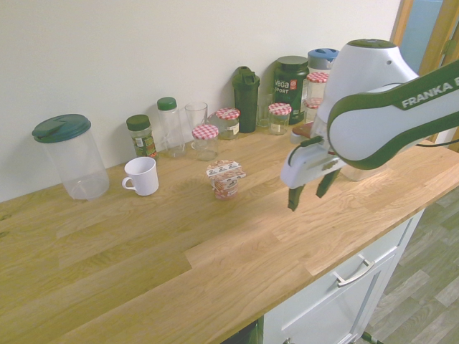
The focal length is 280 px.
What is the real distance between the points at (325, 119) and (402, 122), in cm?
17.3
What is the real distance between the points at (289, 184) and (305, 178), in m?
0.04
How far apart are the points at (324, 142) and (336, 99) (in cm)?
7.8
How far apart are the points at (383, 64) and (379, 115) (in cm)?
11.9
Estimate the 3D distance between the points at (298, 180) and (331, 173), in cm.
12.8
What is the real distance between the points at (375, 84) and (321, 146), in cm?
13.2
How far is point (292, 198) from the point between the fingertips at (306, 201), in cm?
6.1
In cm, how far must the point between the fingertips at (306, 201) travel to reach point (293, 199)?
6.3
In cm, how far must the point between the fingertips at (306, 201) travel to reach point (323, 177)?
6.6
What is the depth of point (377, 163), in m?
0.35
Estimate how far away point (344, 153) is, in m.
0.37
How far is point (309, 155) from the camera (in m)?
0.49
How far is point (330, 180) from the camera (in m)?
0.62
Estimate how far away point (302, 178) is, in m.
0.52
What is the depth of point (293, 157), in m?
0.49
